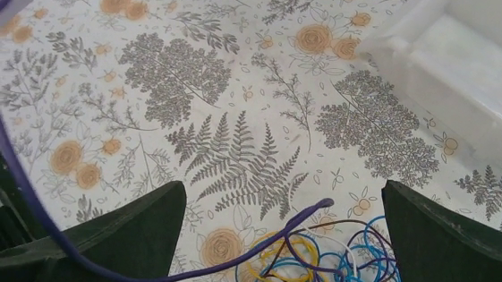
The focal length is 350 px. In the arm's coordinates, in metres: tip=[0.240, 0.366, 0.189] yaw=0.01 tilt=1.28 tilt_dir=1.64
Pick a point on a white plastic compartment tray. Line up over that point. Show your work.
White plastic compartment tray: pixel (478, 48)
Where the gripper would land: (323, 244)
Error right in the image ≈ 0.159 m
Error up in the image ≈ 0.178 m
Image right, in the arm's axes = (cos(yaw), sin(yaw)) = (cos(0.01), sin(0.01)) = (1.000, 0.010)
Image up, in the arm's axes = (-sin(yaw), cos(yaw)) = (-0.010, 1.000)
Move = error right × image right + error up × image up = 0.159 × (1.000, 0.010) + 0.178 × (-0.010, 1.000) = (0.157, 0.180) m
Goal = tip + move = (0.240, 0.366) + (0.157, 0.180) = (0.397, 0.546) m
Length of the move = √(0.157² + 0.180²) = 0.239 m
Lined up before moving (within 0.02 m)? 0.239 ≥ 0.02, so no
